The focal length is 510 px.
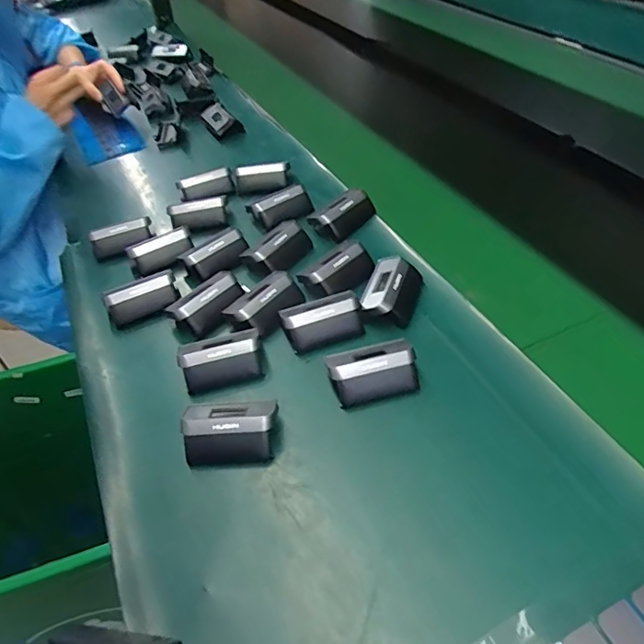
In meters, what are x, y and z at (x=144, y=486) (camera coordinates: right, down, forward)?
(-0.137, 0.127, 0.397)

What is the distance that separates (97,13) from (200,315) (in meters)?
1.437

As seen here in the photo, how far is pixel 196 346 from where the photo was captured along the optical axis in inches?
18.05

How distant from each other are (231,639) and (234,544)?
0.059m

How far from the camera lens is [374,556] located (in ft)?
1.119

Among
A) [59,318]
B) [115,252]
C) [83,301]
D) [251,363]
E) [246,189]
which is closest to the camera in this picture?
[251,363]

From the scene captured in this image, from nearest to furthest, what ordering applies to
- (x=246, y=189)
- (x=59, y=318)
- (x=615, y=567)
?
(x=615, y=567) → (x=246, y=189) → (x=59, y=318)

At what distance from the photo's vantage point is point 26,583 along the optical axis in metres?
0.498

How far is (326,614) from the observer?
0.315m

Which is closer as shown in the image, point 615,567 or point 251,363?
point 615,567

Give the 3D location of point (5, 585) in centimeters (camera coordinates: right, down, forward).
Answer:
(-30.6, 25.4, 49.4)

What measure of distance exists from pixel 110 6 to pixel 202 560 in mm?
1765

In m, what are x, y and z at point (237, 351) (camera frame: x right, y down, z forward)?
(-0.073, 0.026, 0.446)

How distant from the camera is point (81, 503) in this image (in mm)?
930

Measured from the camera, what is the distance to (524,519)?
0.355 metres

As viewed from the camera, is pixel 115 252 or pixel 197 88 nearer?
pixel 115 252

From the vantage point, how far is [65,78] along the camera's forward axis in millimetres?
761

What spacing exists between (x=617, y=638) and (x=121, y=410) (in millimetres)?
388

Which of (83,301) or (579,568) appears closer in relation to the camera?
(579,568)

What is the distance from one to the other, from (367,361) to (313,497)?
0.116 m

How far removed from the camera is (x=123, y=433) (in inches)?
16.85

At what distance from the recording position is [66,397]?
0.750 meters

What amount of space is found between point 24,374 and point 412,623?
613mm
